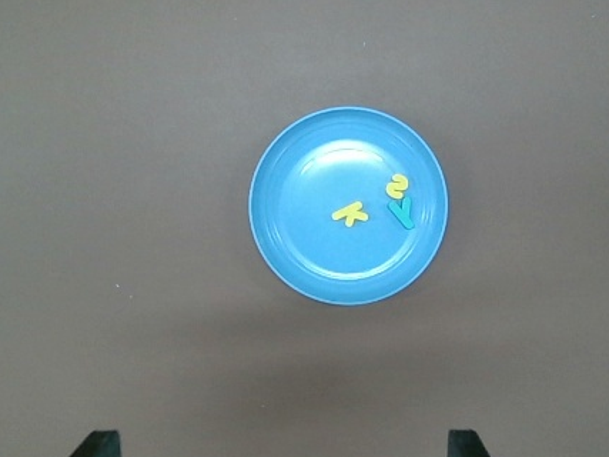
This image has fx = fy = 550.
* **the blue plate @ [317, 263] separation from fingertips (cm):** 40.7
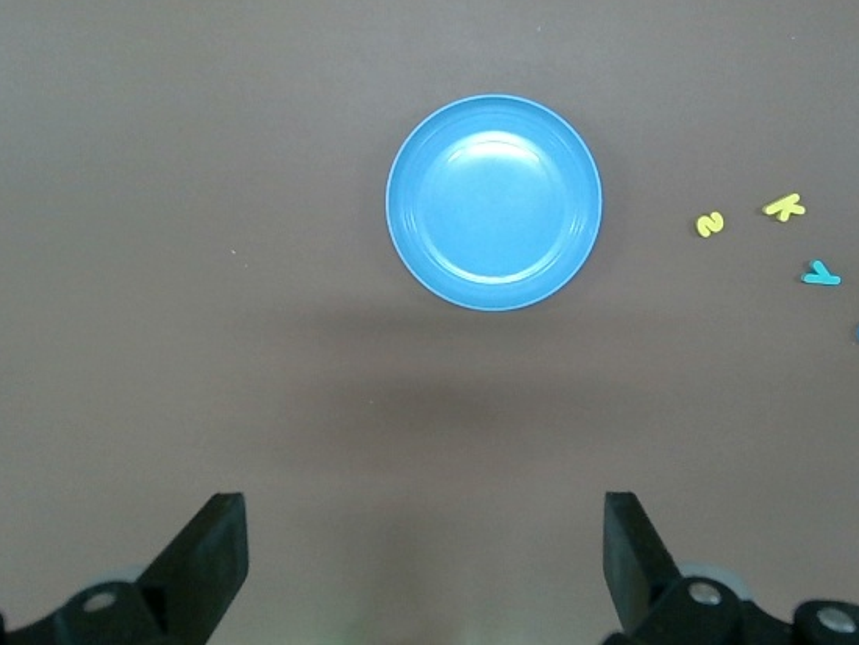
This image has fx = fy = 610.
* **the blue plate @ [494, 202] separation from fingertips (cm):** 42.7
